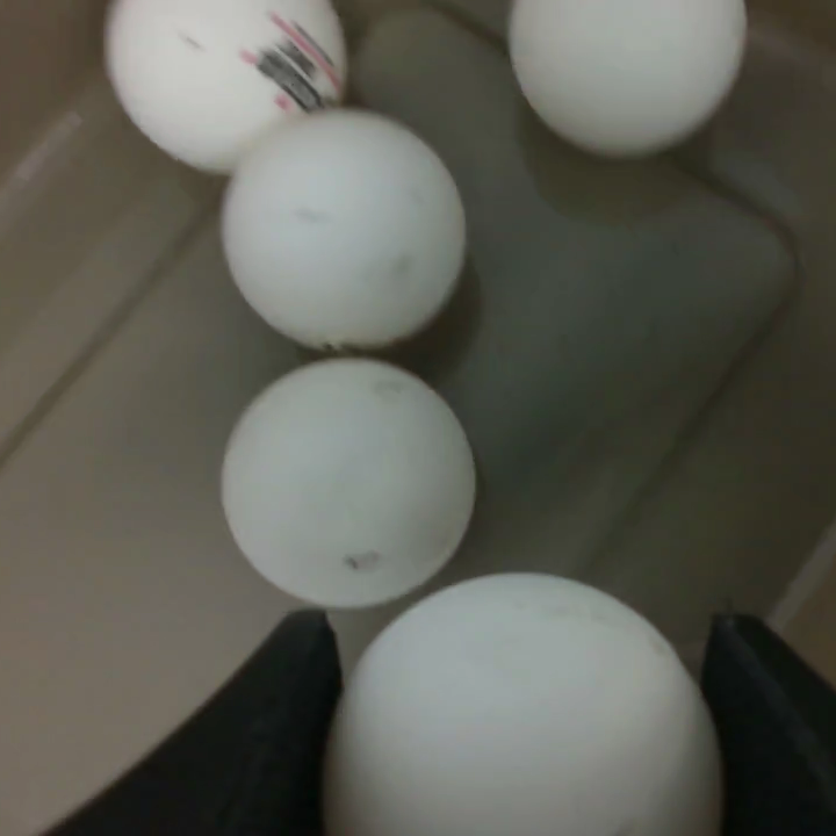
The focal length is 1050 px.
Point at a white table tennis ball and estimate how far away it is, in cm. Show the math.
Location: (518, 707)
Opposite edges: (340, 704), (704, 704)
Span in pixels = 704 - 340 = 364 px
Actual span ≈ 3.5 cm
Distance = focal length · actual span / span in pixels = 1050 · 3.5 / 364 = 10.1 cm
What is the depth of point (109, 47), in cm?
17.4
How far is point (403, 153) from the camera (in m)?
0.171
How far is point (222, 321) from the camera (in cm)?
19.8
